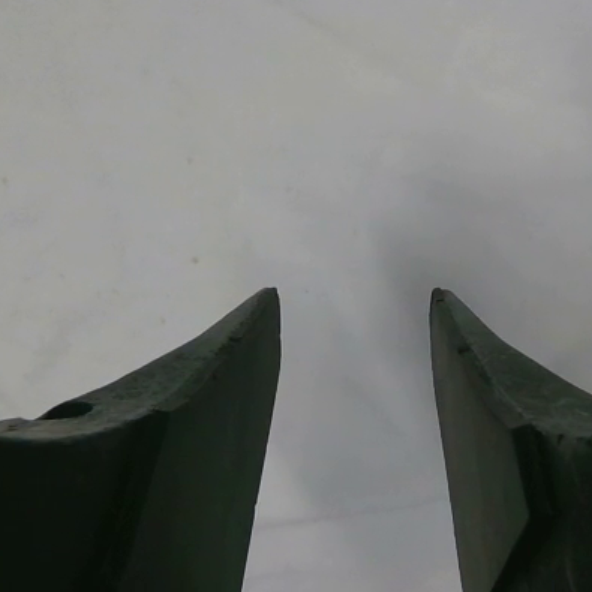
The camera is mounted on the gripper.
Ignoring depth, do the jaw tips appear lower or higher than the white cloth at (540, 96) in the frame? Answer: lower
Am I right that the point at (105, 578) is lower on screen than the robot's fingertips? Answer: yes
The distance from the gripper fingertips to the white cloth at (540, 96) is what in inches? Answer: 4.3
